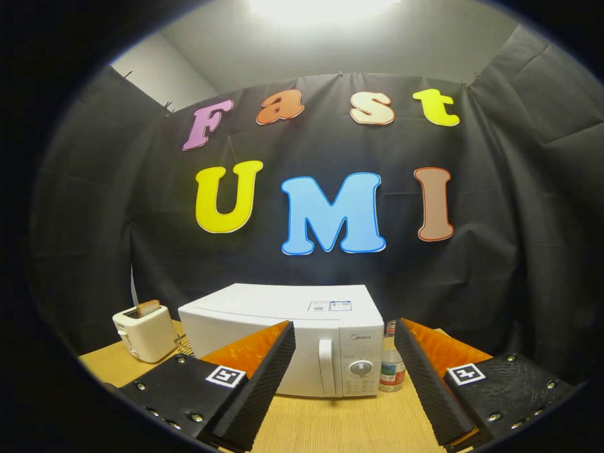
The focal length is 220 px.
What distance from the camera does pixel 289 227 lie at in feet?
2.374

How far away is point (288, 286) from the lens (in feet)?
1.793

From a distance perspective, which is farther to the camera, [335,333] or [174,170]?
[174,170]

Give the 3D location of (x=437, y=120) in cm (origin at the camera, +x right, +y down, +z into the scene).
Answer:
(52.2, -52.0, 65.6)

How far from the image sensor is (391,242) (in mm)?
647

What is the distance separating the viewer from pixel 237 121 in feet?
2.804

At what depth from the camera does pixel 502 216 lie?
1.725ft

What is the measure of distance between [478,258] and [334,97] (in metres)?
0.929

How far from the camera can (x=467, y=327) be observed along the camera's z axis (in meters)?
0.528

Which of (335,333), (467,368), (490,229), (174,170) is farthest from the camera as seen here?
(174,170)

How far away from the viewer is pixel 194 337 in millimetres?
331

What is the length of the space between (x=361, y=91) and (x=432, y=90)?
1.138 feet

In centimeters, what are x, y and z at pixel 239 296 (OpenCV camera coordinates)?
(-14.9, 17.8, 46.2)

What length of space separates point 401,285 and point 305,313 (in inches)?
16.81

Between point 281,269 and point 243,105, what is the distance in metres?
0.872

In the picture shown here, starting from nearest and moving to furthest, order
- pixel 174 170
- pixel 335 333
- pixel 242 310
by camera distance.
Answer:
pixel 335 333
pixel 242 310
pixel 174 170

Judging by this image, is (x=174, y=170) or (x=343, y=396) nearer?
(x=343, y=396)

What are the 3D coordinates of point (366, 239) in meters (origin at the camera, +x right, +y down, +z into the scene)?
(0.202, 0.046, 0.663)

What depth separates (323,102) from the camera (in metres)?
0.768

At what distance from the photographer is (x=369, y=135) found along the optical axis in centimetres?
70.9

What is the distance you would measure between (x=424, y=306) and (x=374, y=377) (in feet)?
1.429

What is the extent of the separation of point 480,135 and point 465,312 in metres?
0.828

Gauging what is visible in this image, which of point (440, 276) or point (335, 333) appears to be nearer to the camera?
point (335, 333)
